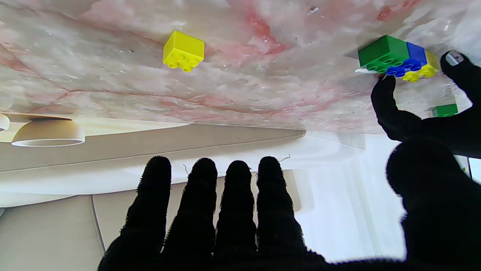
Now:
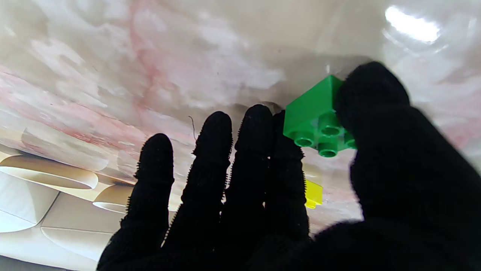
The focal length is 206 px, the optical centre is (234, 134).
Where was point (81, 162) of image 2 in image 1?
out of view
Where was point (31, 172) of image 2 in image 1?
out of view
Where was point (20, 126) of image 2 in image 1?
out of view
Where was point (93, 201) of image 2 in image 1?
[10, 142]
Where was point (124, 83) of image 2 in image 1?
out of view
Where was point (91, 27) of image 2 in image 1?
out of view
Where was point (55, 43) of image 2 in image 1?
out of view
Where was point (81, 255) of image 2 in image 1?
[15, 192]
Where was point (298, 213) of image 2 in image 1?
on the gripper
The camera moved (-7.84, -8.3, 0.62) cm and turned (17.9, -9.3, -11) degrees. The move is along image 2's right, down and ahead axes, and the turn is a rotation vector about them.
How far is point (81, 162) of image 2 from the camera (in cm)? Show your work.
In image 1: out of view, so can't triangulate
Estimated depth ≈ 44.2 cm
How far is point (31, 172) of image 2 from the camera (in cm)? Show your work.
In image 1: out of view, so can't triangulate
Estimated depth ≈ 47.1 cm
